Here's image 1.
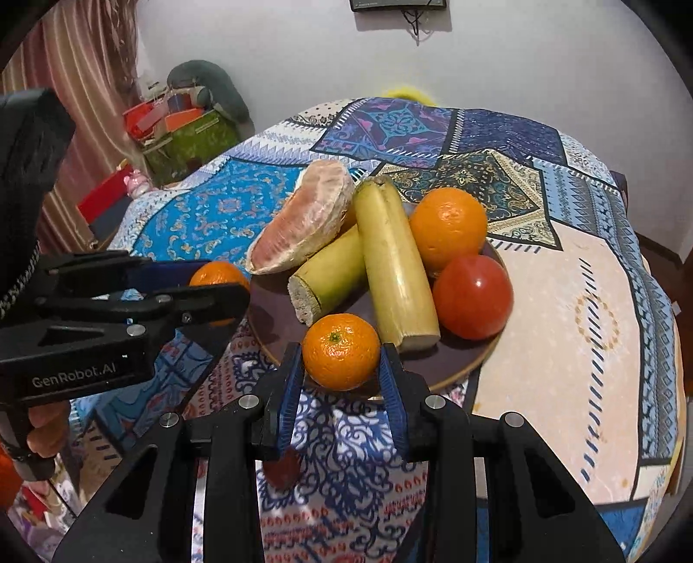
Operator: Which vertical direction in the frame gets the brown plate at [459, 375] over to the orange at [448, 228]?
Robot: Up.
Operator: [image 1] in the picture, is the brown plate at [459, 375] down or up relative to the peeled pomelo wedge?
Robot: Down.
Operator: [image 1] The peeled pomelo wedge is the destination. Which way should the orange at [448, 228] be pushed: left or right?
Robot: Left.
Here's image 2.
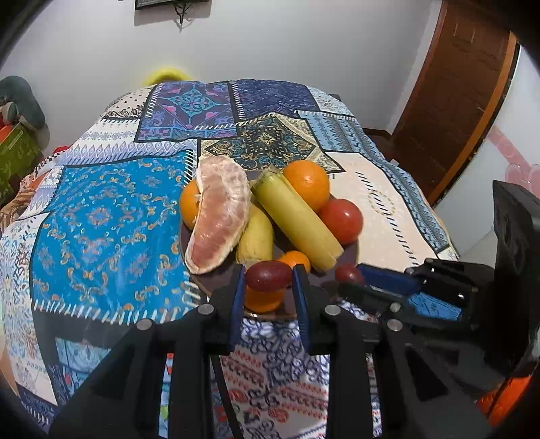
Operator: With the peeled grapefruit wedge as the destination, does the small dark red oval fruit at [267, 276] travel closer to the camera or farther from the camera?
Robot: Farther.
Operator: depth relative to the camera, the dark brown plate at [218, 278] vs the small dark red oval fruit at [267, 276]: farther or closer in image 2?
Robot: Farther.
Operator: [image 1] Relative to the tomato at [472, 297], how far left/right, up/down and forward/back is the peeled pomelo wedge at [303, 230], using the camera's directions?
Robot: 93 millimetres to the left; 43 millimetres up; 49 millimetres forward.
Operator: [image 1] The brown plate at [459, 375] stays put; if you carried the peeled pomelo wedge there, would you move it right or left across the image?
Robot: Right.
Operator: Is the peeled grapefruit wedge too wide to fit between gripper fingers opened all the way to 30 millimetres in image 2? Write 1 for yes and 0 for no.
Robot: 1
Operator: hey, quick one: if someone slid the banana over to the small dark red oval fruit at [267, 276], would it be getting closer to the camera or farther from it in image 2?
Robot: Closer.
